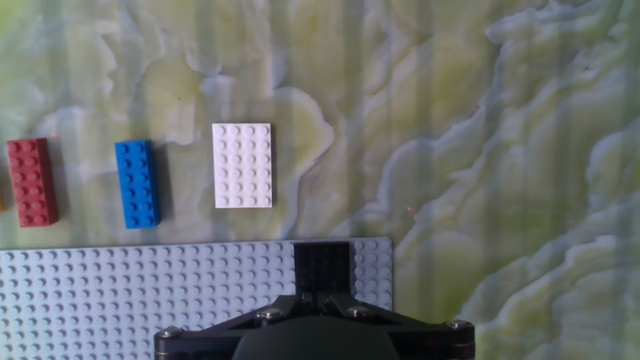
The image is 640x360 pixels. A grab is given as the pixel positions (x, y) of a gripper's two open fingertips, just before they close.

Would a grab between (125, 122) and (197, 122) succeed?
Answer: No

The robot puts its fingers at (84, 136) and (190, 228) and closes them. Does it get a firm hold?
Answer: No

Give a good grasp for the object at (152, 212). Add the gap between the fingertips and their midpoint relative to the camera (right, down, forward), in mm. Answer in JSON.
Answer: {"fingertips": [[105, 185], [175, 181]], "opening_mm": 38, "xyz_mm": [-101, 4, 253]}

